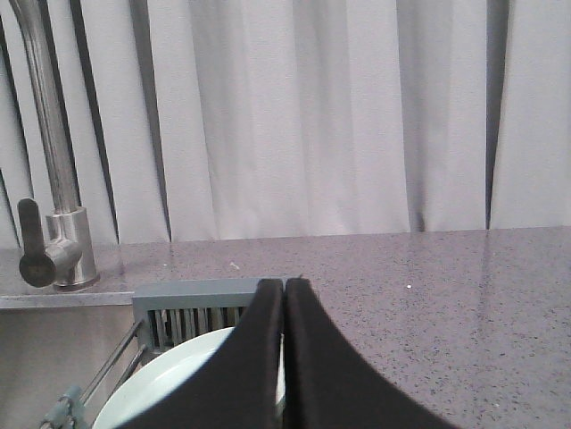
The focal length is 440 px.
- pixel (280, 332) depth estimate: 9 centimetres.
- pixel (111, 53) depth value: 59 centimetres.
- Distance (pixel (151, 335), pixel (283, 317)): 41 centimetres.
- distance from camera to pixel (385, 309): 44 centimetres.
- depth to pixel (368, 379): 7 centimetres.
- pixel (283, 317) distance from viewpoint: 9 centimetres.
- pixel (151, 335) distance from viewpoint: 46 centimetres.
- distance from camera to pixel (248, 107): 61 centimetres.
